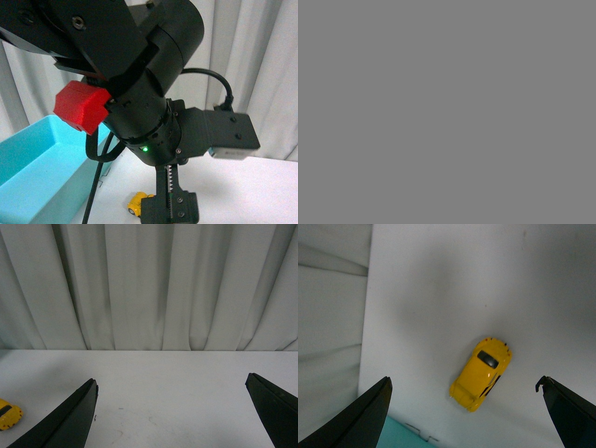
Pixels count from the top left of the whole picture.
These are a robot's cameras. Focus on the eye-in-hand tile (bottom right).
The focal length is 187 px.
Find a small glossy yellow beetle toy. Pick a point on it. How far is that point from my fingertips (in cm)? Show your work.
Where the fingertips would meet: pixel (463, 377), depth ≈ 10.2 cm
Small glossy yellow beetle toy: pixel (480, 374), depth ≈ 21.6 cm
Ahead = object depth - fingertip depth = 21.6 - 10.2 = 11.4 cm
Right of the fingertips ≈ 3.0 cm
Down from the fingertips ≈ 2.0 cm
Straight-line distance = sqrt(ahead^2 + right^2 + down^2) = sqrt(11.4^2 + 3.0^2 + 2.0^2) = 12.0 cm
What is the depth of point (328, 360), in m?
0.31
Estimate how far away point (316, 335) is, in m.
0.27
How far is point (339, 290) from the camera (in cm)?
29.1
